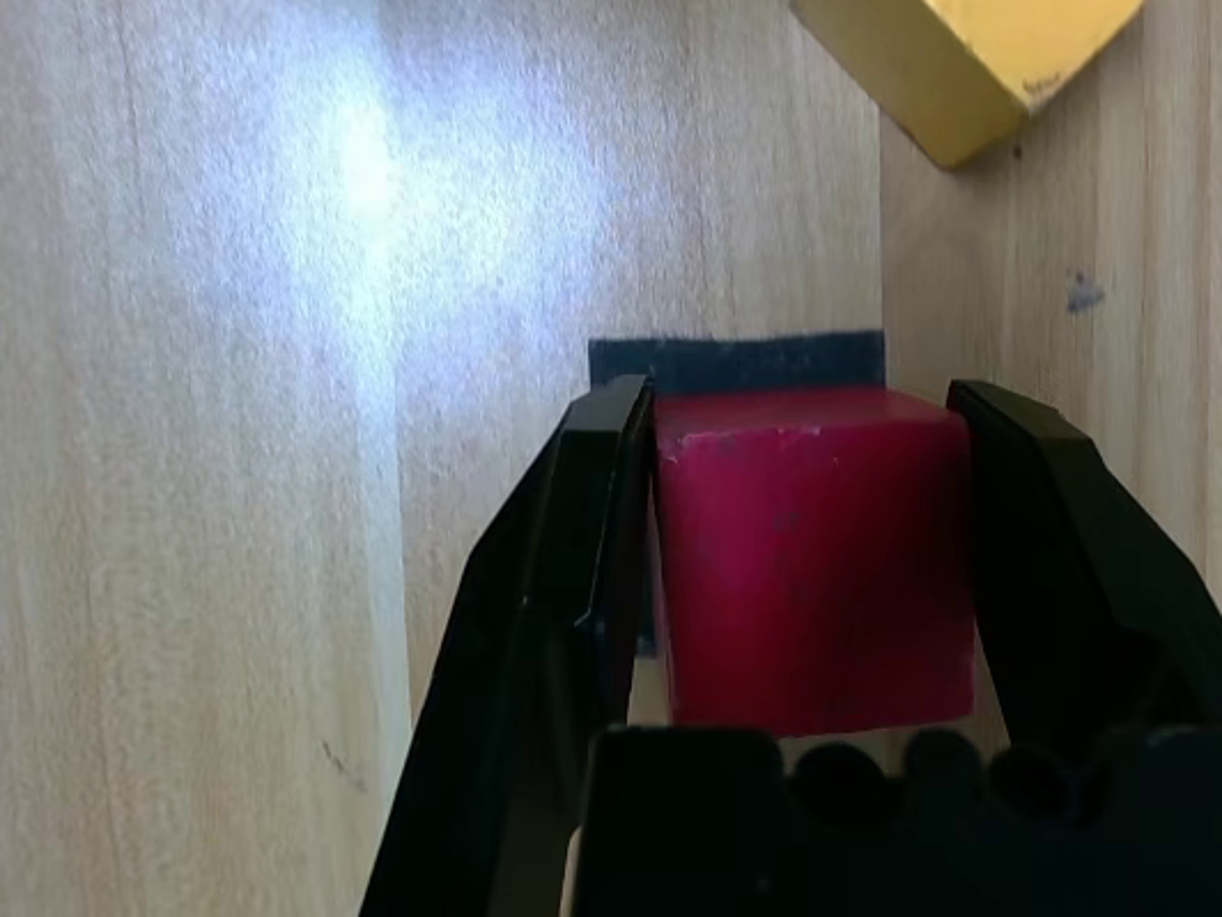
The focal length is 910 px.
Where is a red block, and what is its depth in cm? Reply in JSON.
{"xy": [814, 509], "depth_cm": 11.5}
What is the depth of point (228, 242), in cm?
14.7
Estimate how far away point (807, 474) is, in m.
0.114
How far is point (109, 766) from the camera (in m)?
0.147
